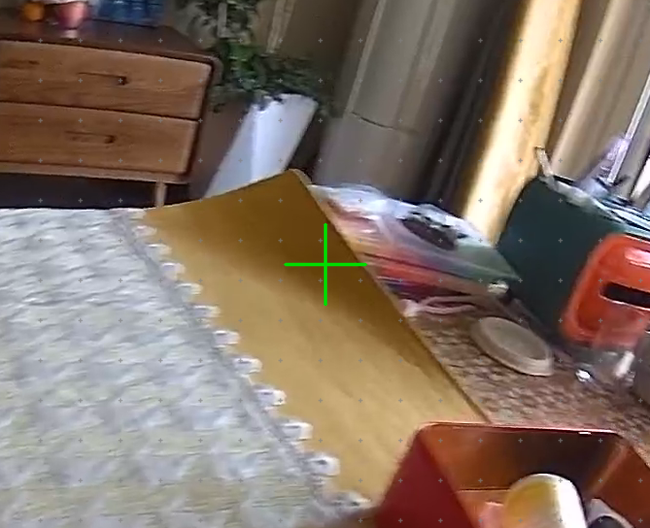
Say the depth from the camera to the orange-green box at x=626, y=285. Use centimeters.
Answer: approximately 68.7 centimeters
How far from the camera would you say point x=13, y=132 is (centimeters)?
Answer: approximately 152.3 centimeters
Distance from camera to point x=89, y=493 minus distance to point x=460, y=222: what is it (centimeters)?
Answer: approximately -45.2 centimeters
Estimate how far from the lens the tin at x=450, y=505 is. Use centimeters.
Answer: approximately 33.4 centimeters
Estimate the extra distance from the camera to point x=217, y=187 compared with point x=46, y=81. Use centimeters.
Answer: approximately 29.5 centimeters
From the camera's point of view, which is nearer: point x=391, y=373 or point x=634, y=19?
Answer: point x=391, y=373
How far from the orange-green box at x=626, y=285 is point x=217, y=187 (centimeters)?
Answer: approximately 127.0 centimeters
